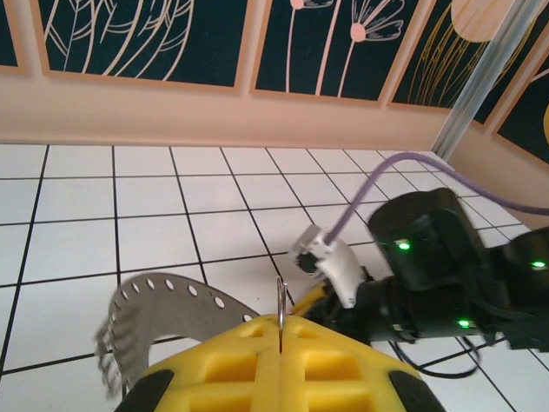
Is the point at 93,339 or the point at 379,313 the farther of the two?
the point at 93,339

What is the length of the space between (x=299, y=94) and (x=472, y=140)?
1.660 ft

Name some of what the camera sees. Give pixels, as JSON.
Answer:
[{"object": "keyring", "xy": [281, 322]}]

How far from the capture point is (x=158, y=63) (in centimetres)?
59.3

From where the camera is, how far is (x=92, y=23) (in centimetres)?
52.6

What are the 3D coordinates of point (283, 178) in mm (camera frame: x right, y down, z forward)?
(17, -52, 659)

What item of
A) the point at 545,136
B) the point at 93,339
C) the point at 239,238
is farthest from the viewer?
the point at 545,136

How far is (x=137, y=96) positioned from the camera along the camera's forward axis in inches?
24.29

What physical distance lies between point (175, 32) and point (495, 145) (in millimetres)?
777

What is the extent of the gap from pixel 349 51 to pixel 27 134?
625 mm

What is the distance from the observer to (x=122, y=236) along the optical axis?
455 mm

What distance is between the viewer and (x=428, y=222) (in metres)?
0.241

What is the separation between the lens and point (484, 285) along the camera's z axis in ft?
0.795

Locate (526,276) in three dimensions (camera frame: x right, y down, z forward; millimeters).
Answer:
(174, 49, 235)

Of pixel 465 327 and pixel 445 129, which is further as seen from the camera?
pixel 445 129

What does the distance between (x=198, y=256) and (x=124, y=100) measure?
34.4 centimetres

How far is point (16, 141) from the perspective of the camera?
588 millimetres

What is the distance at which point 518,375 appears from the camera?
0.422m
